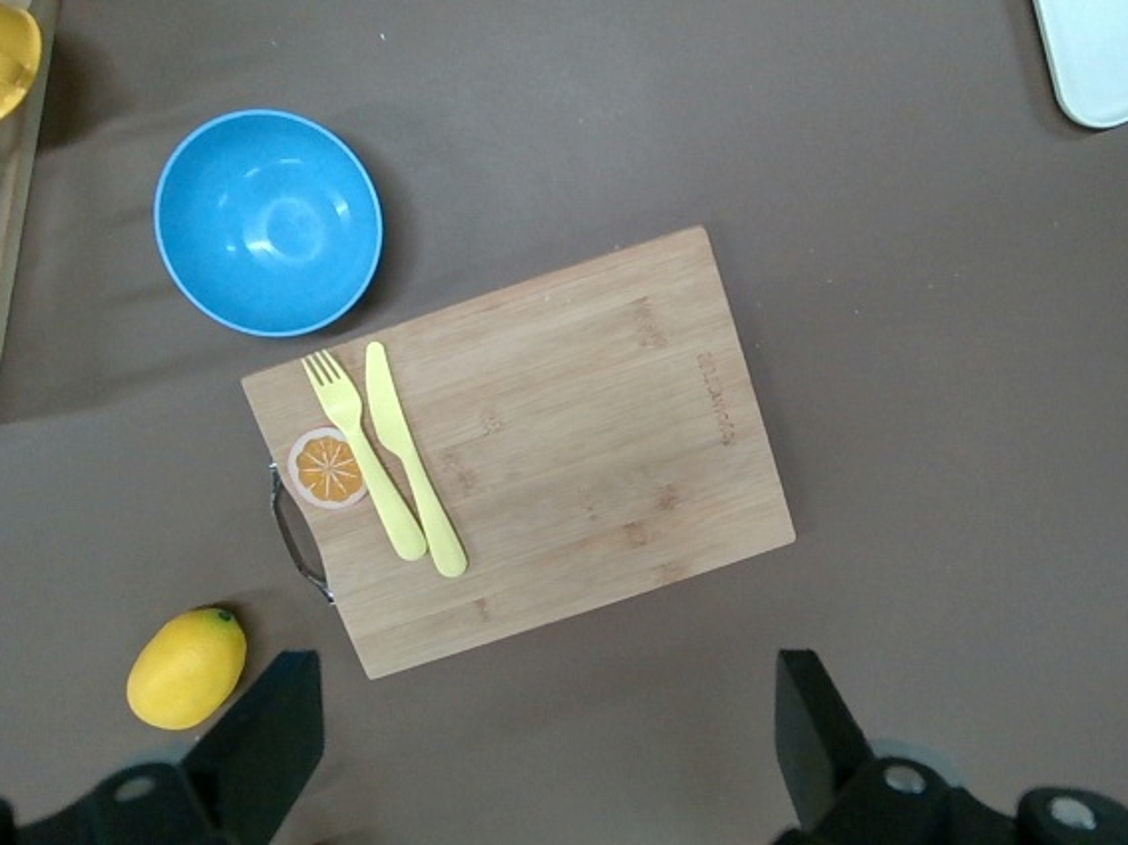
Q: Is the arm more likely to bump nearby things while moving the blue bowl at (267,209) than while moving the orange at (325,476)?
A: yes
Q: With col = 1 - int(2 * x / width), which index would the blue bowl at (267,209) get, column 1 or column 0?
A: column 1
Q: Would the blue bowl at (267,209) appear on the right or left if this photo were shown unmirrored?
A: left
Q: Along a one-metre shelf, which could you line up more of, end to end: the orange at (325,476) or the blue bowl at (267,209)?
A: the orange
